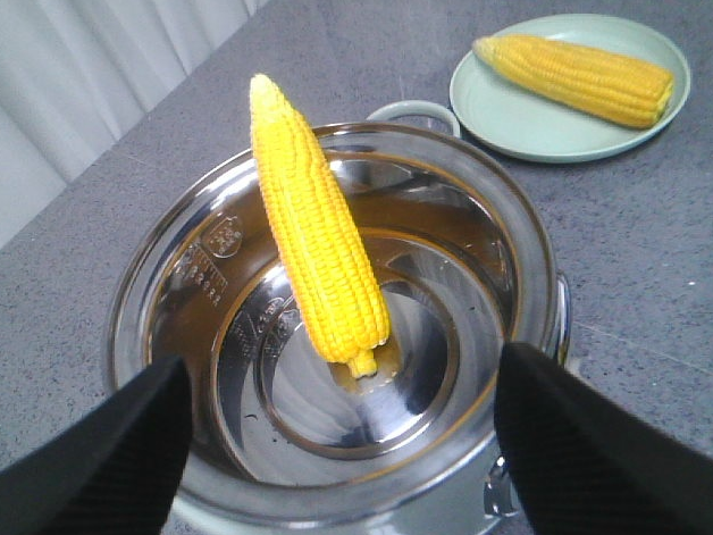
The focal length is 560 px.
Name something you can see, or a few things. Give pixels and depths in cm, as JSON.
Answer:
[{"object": "green plate", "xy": [538, 126], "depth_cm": 50.2}, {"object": "steel pot", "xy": [539, 257], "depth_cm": 27.4}]

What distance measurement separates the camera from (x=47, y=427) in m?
0.425

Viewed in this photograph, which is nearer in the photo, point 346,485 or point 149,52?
point 346,485

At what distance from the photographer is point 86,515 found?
0.236 ft

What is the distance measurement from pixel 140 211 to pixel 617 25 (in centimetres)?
48.8

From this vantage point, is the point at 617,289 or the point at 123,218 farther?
the point at 123,218

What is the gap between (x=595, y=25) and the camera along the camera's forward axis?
1.747 ft

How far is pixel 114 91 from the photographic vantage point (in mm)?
631

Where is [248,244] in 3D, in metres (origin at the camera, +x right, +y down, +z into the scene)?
(-0.076, -0.016, 0.393)

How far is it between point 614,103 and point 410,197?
8.57 inches

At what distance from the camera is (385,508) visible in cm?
21.7

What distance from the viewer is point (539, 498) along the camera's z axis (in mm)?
100

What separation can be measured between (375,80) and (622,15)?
258 mm

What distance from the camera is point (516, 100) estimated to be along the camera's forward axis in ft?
1.732

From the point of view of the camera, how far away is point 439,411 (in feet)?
1.153

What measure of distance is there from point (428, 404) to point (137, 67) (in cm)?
53.0

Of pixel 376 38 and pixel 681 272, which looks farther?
pixel 376 38

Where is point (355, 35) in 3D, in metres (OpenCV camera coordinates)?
(-0.001, -0.277, 0.665)
